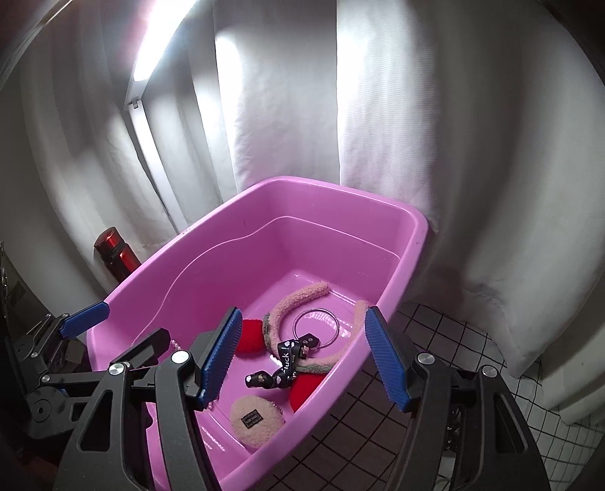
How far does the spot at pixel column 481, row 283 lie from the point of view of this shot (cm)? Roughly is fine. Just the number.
26
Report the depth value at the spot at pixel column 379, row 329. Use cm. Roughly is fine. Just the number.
10
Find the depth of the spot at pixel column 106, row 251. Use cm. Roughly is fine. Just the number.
34
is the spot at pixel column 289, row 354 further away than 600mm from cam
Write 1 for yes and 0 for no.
0
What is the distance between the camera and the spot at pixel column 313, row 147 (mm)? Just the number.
326
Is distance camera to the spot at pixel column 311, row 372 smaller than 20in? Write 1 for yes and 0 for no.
1
